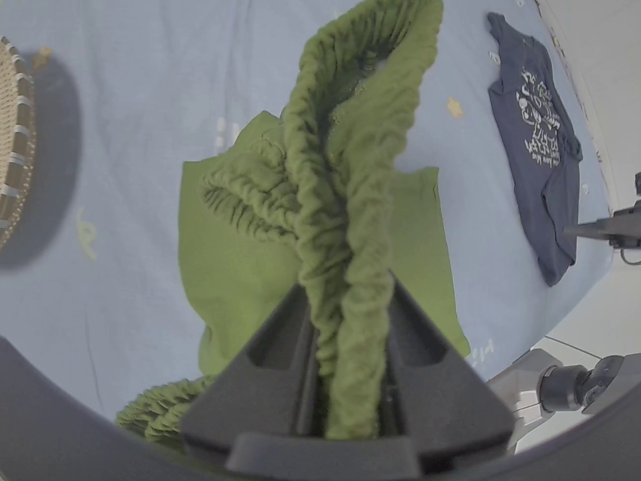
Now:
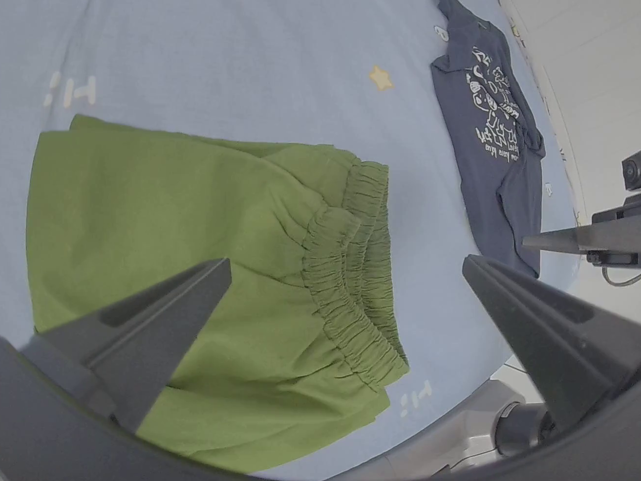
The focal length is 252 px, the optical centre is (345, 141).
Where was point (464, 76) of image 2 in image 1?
[514, 96]
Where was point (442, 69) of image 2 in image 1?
[497, 92]
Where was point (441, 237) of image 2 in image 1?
[500, 229]
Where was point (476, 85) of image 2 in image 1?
[524, 102]
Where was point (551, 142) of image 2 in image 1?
[588, 146]
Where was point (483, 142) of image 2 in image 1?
[531, 152]
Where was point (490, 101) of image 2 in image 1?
[536, 115]
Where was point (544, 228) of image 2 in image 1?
[580, 220]
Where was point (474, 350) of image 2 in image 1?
[522, 319]
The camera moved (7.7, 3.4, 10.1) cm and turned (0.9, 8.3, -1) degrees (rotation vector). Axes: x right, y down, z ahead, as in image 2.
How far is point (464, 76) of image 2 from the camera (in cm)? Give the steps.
In image 1: (514, 96)
Lens distortion: too large to triangulate
Depth ≈ 43.3 cm
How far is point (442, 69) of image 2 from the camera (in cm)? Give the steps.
In image 1: (497, 92)
Lens distortion: too large to triangulate
Depth ≈ 39.2 cm
